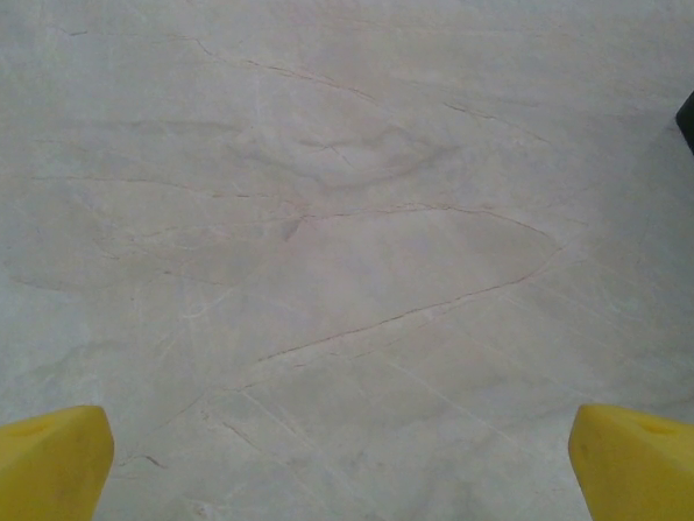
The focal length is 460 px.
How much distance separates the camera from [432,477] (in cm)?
12.8

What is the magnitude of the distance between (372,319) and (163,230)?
86 millimetres

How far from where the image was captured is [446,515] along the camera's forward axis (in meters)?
0.12

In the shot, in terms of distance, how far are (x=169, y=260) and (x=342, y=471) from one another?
0.307 feet

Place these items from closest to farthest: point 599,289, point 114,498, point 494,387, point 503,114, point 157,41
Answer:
point 114,498
point 494,387
point 599,289
point 503,114
point 157,41

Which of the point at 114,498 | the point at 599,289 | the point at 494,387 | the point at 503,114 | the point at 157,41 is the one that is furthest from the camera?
the point at 157,41

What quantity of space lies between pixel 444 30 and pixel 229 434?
234 mm

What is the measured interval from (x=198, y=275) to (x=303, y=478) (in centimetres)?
7.6

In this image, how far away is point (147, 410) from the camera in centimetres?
13.4

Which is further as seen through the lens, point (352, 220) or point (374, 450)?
point (352, 220)

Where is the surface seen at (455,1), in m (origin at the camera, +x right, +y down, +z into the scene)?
(0.065, -0.155, 0.273)

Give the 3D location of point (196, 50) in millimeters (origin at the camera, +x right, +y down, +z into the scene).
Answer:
(-79, -110, 235)

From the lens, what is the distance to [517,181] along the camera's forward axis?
0.631ft

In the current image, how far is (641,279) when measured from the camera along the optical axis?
168 mm

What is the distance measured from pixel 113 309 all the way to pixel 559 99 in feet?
0.72

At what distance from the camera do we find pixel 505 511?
0.12m

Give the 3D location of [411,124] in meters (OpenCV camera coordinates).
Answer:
(0.029, -0.062, 0.209)

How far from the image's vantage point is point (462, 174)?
193 millimetres

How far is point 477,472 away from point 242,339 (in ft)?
0.27

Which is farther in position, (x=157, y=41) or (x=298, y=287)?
(x=157, y=41)

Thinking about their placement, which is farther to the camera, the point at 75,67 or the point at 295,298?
the point at 75,67

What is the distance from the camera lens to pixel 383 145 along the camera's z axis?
20.1 cm

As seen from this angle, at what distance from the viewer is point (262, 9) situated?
0.26m
